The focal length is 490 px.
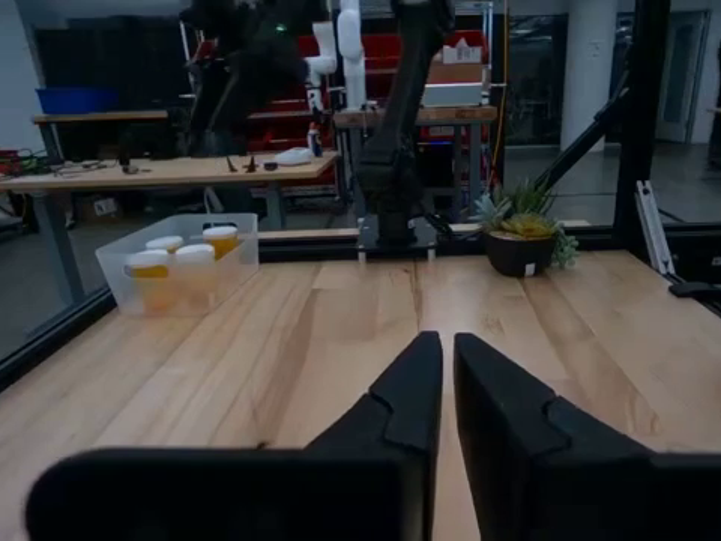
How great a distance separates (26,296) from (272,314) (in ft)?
9.251

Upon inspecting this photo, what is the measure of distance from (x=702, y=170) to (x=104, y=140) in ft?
15.898

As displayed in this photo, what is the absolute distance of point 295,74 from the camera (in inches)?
19.60

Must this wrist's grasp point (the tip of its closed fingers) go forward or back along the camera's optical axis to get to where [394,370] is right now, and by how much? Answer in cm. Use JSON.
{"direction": "back", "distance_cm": 2.4}

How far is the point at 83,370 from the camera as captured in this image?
1.668ft

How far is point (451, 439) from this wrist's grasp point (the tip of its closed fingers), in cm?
27.9

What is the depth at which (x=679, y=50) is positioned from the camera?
170.08 inches

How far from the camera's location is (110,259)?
609 mm

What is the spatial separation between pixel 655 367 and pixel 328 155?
1.962 metres

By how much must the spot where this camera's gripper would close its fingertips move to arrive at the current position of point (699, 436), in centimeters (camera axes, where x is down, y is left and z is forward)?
(10.3, -22.8, 22.4)

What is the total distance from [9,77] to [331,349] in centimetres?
441.9

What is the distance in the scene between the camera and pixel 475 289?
62.0cm

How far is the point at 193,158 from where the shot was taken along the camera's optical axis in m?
2.661

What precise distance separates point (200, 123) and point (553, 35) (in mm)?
4652

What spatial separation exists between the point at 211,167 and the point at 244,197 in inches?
13.31

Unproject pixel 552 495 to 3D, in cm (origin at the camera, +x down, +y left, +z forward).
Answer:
(2.6, -2.2, 5.3)

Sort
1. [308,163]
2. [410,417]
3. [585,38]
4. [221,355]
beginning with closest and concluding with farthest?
[410,417]
[221,355]
[308,163]
[585,38]

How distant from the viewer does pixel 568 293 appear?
582 mm

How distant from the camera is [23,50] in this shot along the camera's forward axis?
377.0cm

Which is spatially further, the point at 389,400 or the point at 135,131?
the point at 135,131

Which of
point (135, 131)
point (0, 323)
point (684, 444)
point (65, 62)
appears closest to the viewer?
point (684, 444)

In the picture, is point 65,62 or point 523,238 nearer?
point 523,238

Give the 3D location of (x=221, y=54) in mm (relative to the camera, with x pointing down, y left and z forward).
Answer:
(-232, 148, 541)

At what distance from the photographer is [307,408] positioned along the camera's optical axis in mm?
415

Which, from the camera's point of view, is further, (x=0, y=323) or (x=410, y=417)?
(x=0, y=323)

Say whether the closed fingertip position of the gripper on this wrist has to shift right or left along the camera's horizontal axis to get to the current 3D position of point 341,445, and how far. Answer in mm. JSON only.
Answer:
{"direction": "left", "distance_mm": 24}

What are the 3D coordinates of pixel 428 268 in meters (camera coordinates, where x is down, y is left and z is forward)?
(-0.003, -0.101, 0.706)
